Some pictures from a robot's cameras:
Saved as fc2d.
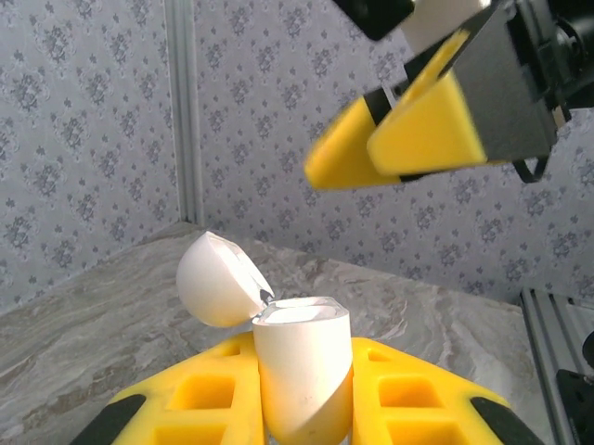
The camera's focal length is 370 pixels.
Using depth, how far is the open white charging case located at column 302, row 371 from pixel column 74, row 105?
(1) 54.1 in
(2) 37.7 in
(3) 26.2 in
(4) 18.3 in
(3) 26.2 in
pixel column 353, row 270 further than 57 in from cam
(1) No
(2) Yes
(1) No
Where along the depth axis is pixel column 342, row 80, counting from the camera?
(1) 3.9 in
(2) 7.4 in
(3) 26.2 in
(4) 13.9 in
(3) 26.2 in
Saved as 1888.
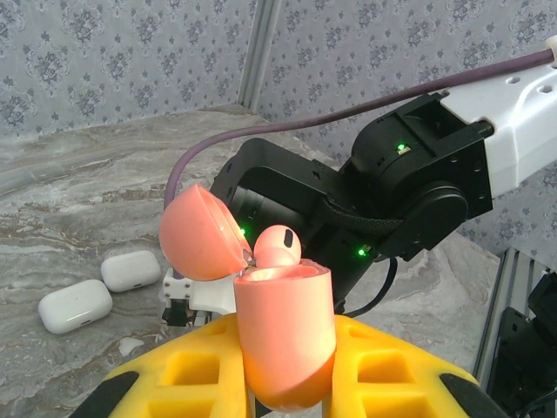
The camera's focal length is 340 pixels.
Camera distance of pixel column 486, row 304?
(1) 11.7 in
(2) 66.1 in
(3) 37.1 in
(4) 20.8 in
(4) 20.8 in
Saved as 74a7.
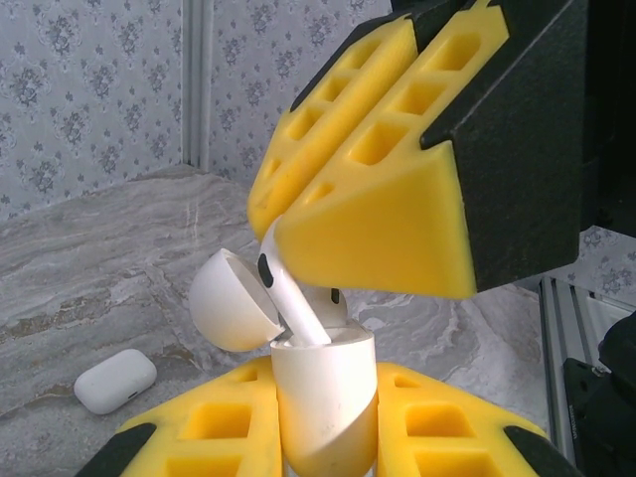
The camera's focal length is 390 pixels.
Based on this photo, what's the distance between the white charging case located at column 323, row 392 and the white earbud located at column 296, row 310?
0.6 in
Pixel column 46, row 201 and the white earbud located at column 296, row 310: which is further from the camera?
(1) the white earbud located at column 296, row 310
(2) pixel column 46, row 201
(2) pixel column 46, row 201
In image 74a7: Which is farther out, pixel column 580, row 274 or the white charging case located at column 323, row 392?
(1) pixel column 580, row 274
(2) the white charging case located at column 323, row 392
(1) pixel column 580, row 274
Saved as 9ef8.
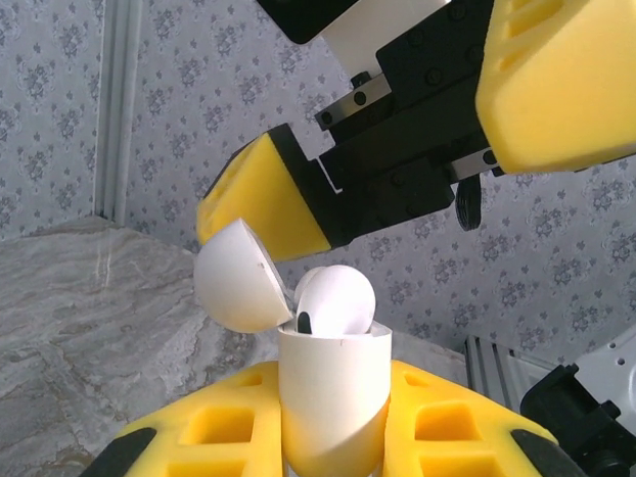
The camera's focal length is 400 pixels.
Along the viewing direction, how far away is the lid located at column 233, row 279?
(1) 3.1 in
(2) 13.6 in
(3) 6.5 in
(1) 3.1 in
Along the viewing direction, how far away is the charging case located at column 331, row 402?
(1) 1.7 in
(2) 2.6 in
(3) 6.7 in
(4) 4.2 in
(2) 2.6 in
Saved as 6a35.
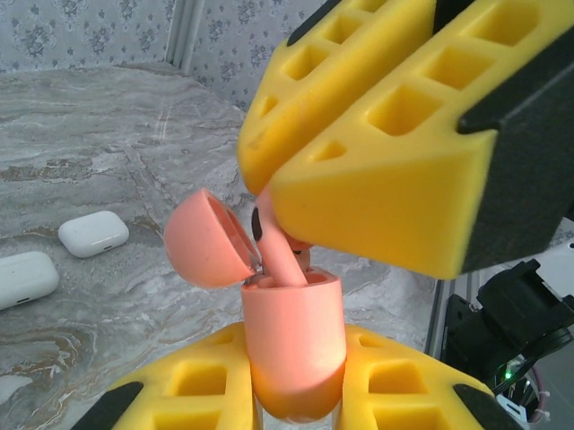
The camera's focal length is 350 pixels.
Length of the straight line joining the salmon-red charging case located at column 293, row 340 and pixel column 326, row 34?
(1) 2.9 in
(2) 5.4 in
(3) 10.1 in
(1) 2.9 in
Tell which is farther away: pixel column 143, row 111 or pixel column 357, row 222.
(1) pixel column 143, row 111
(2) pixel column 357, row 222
(1) pixel column 143, row 111
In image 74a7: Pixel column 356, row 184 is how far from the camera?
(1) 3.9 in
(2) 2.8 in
(2) 2.8 in
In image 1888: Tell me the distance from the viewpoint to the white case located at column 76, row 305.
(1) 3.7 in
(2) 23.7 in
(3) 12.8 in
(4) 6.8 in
(3) 12.8 in
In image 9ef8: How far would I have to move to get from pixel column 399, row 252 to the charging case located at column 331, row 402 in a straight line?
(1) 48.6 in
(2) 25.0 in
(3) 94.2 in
(2) 25.0 in
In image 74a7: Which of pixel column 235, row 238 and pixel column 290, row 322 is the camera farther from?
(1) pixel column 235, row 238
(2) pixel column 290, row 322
(1) pixel column 235, row 238
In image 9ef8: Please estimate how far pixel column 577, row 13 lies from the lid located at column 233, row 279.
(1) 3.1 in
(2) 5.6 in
(1) 3.1 in
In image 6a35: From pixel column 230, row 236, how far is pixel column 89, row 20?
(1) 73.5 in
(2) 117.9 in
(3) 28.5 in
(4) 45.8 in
(3) 28.5 in
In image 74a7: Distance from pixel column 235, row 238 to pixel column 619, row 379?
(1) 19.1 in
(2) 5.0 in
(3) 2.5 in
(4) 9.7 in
(1) 19.1 in
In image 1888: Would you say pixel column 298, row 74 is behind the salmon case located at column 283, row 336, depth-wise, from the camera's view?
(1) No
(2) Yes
(2) Yes
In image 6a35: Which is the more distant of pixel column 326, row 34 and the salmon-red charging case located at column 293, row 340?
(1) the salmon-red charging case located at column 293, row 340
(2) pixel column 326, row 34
(2) pixel column 326, row 34
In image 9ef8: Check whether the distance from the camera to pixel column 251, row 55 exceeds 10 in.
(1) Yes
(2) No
(1) Yes
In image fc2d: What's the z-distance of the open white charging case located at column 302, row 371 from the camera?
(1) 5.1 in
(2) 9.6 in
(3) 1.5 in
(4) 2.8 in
(4) 2.8 in
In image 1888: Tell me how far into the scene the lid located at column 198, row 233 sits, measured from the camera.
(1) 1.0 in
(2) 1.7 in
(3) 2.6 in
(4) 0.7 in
(3) 2.6 in
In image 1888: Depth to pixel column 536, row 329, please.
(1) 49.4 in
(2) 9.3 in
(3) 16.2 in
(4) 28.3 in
(3) 16.2 in
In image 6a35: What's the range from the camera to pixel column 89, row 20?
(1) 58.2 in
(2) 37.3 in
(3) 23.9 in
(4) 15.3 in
(3) 23.9 in
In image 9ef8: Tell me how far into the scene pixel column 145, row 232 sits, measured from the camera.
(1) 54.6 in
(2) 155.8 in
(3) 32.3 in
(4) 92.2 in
(3) 32.3 in
